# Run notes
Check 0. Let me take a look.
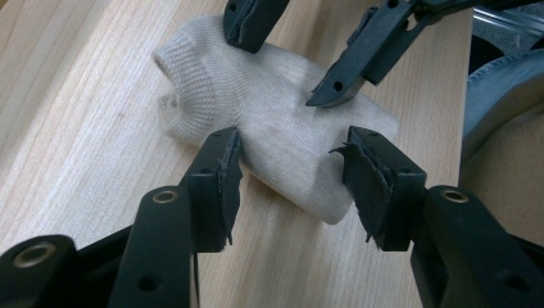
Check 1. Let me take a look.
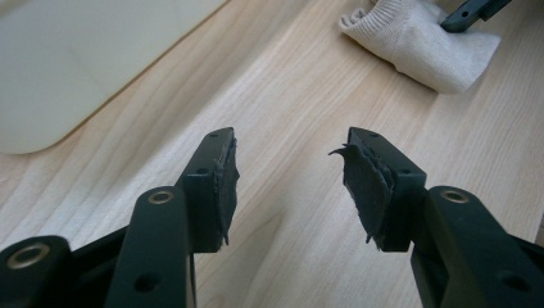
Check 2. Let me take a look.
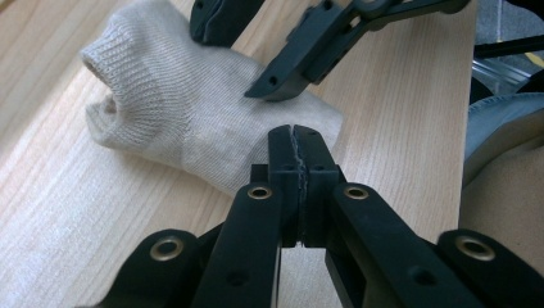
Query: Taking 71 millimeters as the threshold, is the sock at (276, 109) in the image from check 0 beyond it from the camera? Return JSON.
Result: {"value": true}
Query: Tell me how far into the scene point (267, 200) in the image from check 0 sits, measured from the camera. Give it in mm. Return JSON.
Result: {"value_mm": 121}
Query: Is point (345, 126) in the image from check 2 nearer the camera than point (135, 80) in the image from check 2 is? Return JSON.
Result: {"value": false}
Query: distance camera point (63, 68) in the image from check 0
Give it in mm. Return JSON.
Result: {"value_mm": 127}
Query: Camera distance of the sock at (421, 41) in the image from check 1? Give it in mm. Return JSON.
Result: {"value_mm": 161}
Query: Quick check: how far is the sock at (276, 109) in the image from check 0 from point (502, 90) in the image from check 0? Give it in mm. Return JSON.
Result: {"value_mm": 217}
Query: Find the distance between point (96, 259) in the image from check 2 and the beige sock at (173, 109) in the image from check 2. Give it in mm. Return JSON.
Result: {"value_mm": 62}
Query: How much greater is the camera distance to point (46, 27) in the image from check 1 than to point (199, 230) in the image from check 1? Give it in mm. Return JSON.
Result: {"value_mm": 24}
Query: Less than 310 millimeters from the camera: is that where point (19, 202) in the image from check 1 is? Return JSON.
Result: {"value": true}
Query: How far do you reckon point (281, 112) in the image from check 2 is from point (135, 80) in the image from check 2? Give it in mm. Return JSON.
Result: {"value_mm": 53}
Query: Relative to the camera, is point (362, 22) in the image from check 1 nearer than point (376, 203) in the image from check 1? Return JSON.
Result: {"value": false}
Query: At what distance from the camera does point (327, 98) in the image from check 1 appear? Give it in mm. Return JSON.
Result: {"value_mm": 173}
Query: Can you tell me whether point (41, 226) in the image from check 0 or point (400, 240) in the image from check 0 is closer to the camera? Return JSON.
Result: {"value": "point (400, 240) in the image from check 0"}
